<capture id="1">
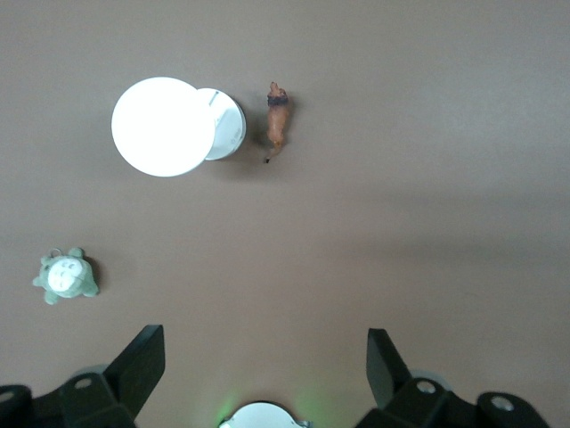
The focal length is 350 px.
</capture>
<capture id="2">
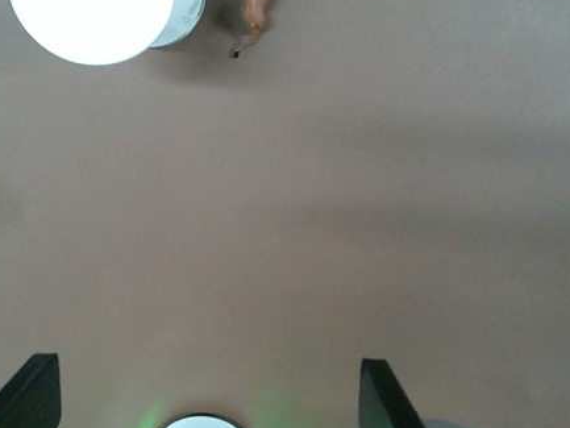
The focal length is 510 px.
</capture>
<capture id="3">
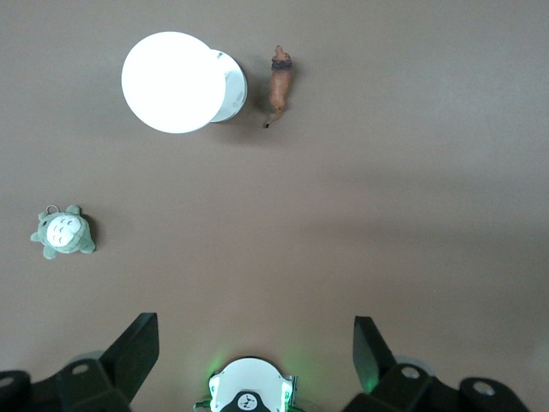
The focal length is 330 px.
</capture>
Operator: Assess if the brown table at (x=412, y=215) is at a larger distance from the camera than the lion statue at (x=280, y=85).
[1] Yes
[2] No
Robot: 1
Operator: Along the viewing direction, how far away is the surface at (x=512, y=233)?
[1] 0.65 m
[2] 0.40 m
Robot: 1
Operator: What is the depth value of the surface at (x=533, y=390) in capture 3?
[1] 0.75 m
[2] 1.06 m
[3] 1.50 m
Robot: 1
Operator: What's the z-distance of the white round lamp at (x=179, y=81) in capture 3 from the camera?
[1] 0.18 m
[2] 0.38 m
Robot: 2
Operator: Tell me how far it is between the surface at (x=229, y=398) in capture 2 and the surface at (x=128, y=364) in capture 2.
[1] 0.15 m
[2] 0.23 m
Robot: 1
